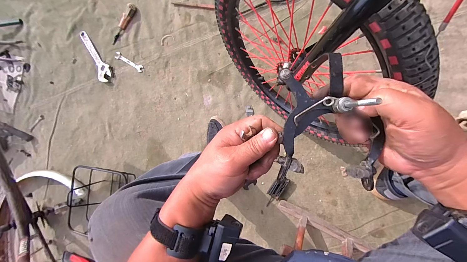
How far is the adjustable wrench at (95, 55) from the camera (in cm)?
86.0
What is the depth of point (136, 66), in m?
0.838
